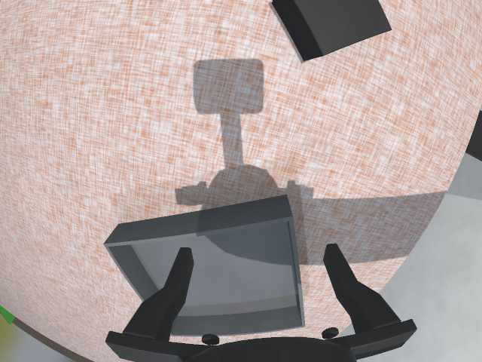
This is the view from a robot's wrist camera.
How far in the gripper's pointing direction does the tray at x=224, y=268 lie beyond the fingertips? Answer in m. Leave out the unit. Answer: 0.109
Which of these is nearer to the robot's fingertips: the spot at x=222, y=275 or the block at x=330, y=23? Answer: block at x=330, y=23
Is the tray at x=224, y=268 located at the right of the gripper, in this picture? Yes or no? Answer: no
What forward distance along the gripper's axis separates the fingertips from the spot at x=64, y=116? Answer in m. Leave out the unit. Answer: 0.118
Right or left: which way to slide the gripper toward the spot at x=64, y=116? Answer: left
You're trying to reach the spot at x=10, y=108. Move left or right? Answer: left
